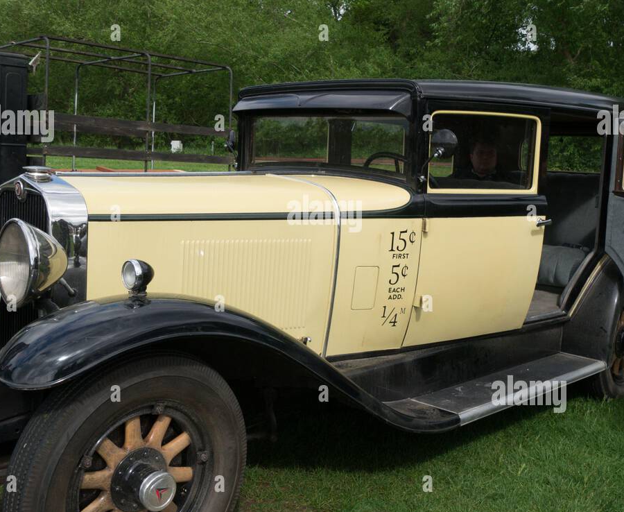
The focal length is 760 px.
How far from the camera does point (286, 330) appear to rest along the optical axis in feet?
11.9

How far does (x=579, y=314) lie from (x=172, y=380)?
3125 millimetres

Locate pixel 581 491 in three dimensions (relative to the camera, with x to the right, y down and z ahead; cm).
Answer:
(133, 117, 373)

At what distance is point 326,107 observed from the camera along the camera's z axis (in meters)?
4.14

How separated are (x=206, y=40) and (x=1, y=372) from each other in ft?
63.4

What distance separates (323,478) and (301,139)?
74.8 inches

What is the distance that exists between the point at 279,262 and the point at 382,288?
0.59m

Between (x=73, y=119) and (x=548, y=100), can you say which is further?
(x=73, y=119)

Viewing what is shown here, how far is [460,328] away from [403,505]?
111 centimetres

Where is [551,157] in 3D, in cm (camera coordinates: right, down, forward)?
(184, -75, 575)

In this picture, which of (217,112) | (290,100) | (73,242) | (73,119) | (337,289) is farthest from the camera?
(217,112)

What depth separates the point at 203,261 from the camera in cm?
335

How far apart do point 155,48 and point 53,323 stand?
20.2 meters

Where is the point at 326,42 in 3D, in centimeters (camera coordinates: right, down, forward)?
(40, -597, 2108)

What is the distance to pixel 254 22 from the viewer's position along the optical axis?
21.2m

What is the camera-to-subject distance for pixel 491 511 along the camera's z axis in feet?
11.5

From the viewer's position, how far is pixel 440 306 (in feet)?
13.3

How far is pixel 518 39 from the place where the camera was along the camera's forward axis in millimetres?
21839

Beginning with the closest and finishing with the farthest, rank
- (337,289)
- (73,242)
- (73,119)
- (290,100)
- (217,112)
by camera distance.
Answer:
(73,242) → (337,289) → (290,100) → (73,119) → (217,112)

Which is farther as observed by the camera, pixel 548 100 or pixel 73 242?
pixel 548 100

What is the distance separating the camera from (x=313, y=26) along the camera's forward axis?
21933 mm

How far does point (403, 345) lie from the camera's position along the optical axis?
13.2 ft
